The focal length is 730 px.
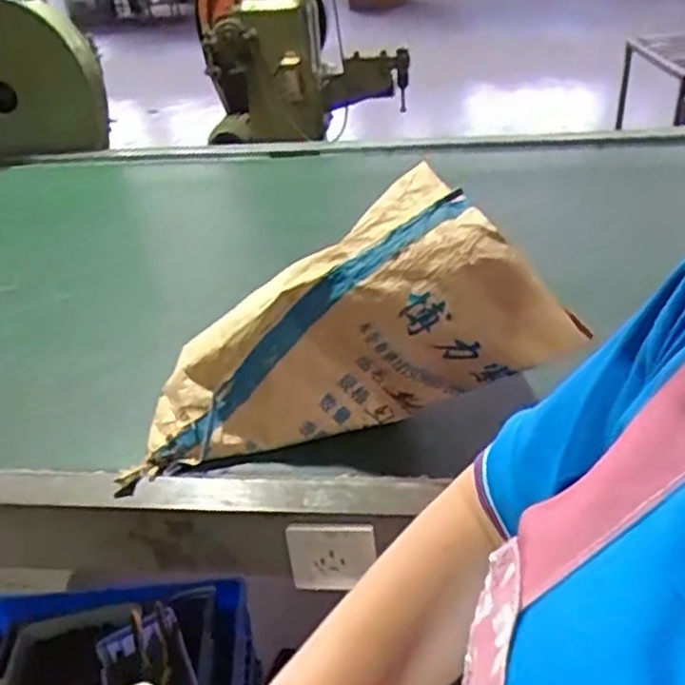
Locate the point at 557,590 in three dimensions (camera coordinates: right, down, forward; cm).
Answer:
(6.7, 7.7, 22.9)

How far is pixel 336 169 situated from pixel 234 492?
1108 millimetres

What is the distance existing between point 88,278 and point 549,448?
111.8 cm

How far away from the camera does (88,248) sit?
4.388ft

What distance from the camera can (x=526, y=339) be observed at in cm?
72.0

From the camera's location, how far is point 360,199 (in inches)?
68.81

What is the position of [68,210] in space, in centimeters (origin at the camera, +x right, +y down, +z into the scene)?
(-52.8, -25.4, 141.4)

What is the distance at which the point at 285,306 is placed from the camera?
2.688ft

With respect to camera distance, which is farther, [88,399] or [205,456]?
[88,399]

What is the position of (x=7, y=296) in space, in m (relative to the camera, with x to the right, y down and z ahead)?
(-0.585, -0.080, 1.277)

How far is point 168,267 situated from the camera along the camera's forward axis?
1.516 meters

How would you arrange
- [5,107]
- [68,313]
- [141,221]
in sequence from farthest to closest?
[5,107] → [141,221] → [68,313]

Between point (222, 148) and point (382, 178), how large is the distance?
1.401 ft

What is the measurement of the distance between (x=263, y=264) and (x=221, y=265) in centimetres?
11.0

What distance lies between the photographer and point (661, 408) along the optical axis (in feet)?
0.783

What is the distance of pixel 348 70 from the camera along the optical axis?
2.335 meters

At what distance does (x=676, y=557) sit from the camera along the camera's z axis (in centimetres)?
20.7

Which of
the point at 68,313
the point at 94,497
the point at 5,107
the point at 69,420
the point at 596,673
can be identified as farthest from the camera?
the point at 5,107

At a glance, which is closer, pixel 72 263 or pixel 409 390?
pixel 409 390

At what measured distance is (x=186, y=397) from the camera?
0.841 m

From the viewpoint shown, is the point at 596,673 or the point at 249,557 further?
the point at 249,557

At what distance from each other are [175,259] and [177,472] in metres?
0.813

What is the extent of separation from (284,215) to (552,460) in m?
1.407
